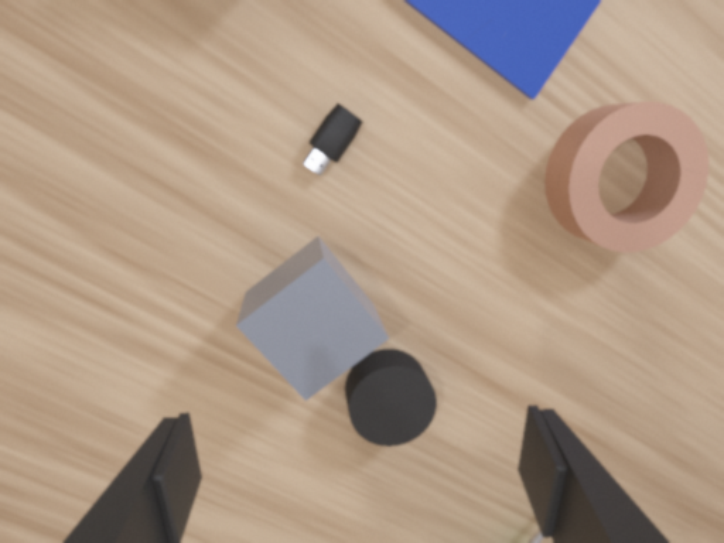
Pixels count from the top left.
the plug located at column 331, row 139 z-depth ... 18.3 centimeters
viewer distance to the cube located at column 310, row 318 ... 17.0 centimeters
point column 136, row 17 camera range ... 17.2 centimeters
